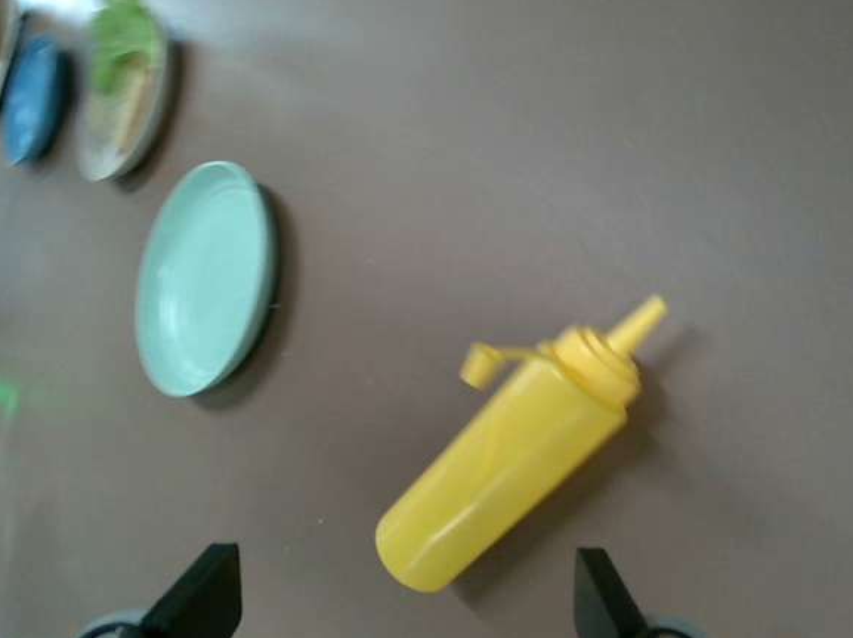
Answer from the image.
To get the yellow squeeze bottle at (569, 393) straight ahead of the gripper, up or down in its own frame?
For pointing at the yellow squeeze bottle at (569, 393), the required vertical shift in the gripper's frame is up.
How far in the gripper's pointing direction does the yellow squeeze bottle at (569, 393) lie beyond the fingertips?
The yellow squeeze bottle at (569, 393) is 7.6 centimeters ahead.
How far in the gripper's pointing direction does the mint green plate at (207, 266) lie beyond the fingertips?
The mint green plate at (207, 266) is 35.1 centimeters ahead.
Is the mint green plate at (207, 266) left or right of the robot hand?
Pretty sure it's left.
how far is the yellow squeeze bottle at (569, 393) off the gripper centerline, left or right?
It comes to 6.1 centimeters right.
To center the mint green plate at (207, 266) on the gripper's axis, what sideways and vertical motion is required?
The in-plane displacement from the gripper axis to the mint green plate at (207, 266) amounts to 19.8 centimeters left and 9.4 centimeters up.
